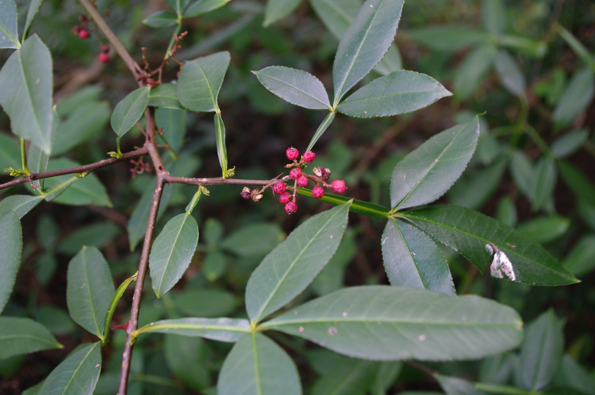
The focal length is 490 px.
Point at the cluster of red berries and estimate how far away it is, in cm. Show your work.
Position in the image: (298, 181)
Opposite edges: (241, 196), (343, 180)
Size in the image = sqrt((343 - 241)^2 + (196 - 180)^2) = 103 px
Physical size ≈ 3.6 cm
Depth = focal length * physical size / size in the image = 490 * 3.6 / 103 = 17.1 cm
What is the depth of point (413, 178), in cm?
17.9
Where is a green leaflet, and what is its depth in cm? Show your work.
Position in the image: (403, 325)
Opposite edges: (260, 325), (520, 328)
Size in the image = sqrt((520 - 260)^2 + (328 - 325)^2) = 260 px
Physical size ≈ 7.4 cm
Depth = focal length * physical size / size in the image = 490 * 7.4 / 260 = 13.9 cm
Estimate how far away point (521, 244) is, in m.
0.171
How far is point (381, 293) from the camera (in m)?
0.145
